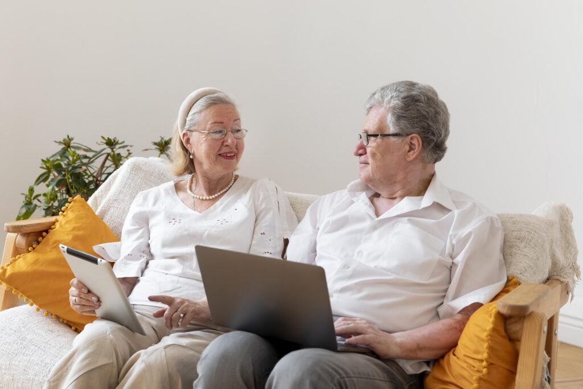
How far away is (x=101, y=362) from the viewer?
1716 millimetres

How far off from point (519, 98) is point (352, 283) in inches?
70.4

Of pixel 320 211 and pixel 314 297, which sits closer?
pixel 314 297

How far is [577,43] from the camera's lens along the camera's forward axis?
117 inches

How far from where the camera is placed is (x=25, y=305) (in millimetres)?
2186

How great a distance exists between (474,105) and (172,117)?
1.83 meters

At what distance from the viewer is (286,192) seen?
94.4 inches

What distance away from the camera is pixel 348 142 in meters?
3.82

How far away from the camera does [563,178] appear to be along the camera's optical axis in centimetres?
307

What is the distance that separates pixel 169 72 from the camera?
13.1 ft

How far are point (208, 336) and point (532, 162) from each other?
1.97 m

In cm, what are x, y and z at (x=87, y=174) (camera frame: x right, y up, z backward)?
(-105, 10, -334)

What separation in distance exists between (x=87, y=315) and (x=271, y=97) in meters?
2.30

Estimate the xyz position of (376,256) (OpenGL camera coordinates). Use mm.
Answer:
(240, -175, -1817)

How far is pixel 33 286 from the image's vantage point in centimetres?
214

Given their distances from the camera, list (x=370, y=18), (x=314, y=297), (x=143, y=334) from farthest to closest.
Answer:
(x=370, y=18)
(x=143, y=334)
(x=314, y=297)

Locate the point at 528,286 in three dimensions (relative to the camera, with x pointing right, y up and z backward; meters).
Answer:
(0.59, -0.23, -1.62)

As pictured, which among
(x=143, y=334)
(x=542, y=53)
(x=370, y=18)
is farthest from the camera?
(x=370, y=18)

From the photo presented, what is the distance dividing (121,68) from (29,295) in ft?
6.83

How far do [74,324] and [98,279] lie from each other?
0.43 metres

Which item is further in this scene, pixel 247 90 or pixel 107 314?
pixel 247 90

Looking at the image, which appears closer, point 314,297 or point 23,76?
point 314,297

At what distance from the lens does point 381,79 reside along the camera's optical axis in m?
3.63
